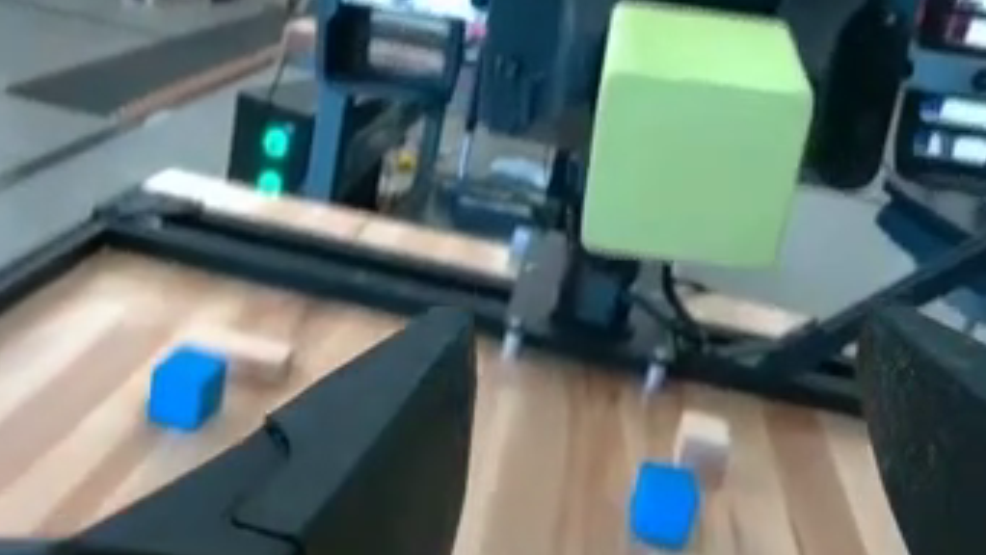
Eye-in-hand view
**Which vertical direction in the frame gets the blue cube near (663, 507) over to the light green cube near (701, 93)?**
up

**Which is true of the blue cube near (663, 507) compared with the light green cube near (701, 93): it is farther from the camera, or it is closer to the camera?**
farther

